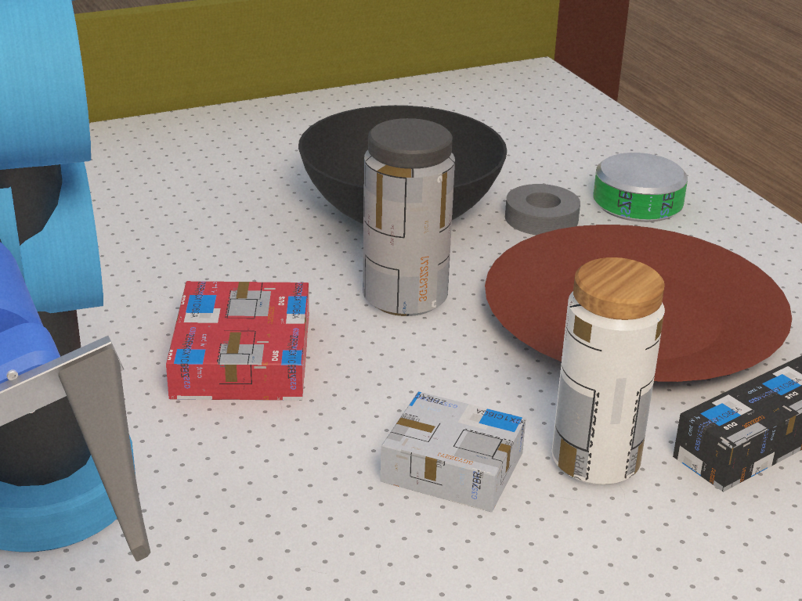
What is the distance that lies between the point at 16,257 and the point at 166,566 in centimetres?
22.0

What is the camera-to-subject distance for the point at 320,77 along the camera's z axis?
1.436 m

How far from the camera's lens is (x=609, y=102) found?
1.426m

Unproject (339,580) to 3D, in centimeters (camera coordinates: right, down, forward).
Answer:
(-3.7, 16.9, 77.0)

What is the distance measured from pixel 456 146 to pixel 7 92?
657 mm

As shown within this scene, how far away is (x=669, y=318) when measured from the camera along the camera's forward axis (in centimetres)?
102.9

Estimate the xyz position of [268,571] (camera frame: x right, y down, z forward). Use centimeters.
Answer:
(-8.0, 16.4, 77.5)

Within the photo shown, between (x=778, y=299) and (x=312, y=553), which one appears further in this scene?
(x=778, y=299)

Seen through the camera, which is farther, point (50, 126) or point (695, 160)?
point (695, 160)

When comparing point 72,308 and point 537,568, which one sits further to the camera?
point 537,568

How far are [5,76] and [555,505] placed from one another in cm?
43.8

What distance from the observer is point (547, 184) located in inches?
49.00

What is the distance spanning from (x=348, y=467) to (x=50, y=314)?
0.768 feet

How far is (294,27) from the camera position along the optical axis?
139.3 centimetres

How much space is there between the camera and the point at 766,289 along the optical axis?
104.7cm

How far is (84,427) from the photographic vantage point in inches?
21.23

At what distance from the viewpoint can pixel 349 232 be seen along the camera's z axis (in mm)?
1150
